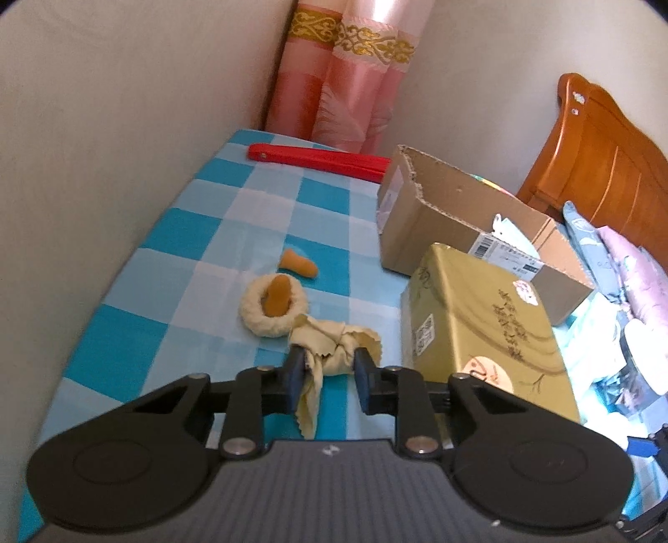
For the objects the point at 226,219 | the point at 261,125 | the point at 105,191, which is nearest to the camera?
the point at 105,191

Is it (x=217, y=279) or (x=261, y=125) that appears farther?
(x=261, y=125)

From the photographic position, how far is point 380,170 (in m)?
0.37

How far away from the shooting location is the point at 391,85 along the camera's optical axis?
0.49 m

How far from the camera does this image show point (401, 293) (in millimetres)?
242

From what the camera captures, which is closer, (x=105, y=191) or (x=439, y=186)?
(x=105, y=191)

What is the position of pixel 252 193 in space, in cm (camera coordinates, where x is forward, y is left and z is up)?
(28.6, 7.5, 8.4)

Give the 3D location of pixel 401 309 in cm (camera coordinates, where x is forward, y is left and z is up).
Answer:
(22.4, -5.2, -2.1)

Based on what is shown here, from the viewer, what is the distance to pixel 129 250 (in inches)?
7.44

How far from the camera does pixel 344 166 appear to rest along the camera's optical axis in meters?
0.36

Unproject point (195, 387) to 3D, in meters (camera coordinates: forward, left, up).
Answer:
(0.083, 0.041, -0.032)

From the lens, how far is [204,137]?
0.914 feet

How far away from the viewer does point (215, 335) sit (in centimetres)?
17.1

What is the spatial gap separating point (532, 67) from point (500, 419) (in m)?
1.26

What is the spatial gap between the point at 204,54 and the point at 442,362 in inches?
11.26

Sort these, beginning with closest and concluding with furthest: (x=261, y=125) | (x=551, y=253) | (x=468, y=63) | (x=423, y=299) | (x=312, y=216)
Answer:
(x=423, y=299) → (x=312, y=216) → (x=551, y=253) → (x=261, y=125) → (x=468, y=63)

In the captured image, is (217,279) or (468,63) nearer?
(217,279)

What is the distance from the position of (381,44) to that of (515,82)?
2.717 ft

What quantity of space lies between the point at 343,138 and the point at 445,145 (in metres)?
0.73

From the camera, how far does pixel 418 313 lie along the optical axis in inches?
7.45

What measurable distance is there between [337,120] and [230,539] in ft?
1.70

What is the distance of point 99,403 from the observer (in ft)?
0.39

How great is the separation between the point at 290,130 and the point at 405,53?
0.863ft
